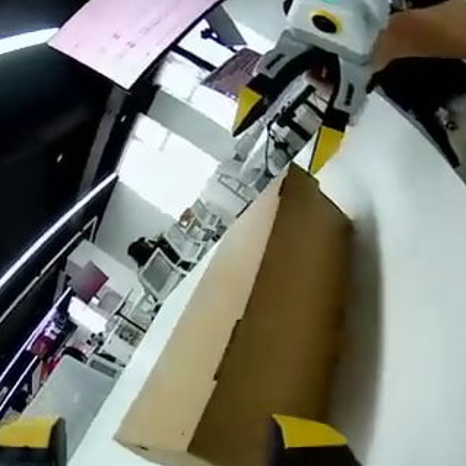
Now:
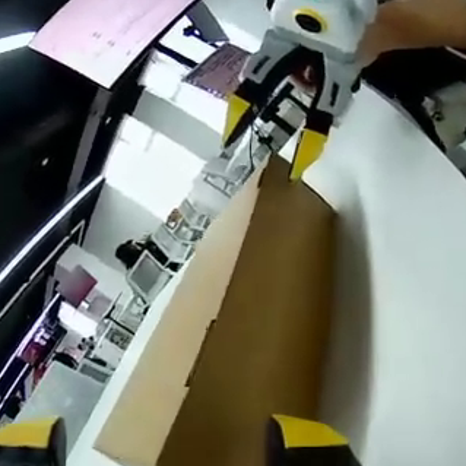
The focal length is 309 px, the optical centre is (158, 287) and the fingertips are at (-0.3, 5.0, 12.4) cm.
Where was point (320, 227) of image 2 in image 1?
[337, 235]
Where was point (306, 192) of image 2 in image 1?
[323, 202]
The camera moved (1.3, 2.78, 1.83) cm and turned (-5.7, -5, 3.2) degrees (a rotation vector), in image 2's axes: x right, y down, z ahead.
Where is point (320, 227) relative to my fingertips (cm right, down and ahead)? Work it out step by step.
Match in image 1: (337, 235)
Lens distortion: too large to triangulate
Estimated depth: about 26.6 cm
Right of the camera: about 15.7 cm
Down from the camera: about -5.9 cm
Offset = (right, down, depth) - fingertips = (15.7, -5.9, 26.6) - (-0.3, 5.0, 12.4) = (16.0, -10.9, 14.2) cm
Would the fingertips close on that exact spot? no
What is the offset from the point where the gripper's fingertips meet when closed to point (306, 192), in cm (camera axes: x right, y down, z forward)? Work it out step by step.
Match in image 1: (323, 202)
Lens distortion: too large to triangulate
Estimated depth: about 28.0 cm
Right of the camera: about 15.1 cm
Down from the camera: about -9.8 cm
Offset = (right, down, depth) - fingertips = (15.1, -9.8, 28.0) - (-0.3, 5.0, 12.4) = (15.4, -14.8, 15.6) cm
Would the fingertips close on that exact spot? no
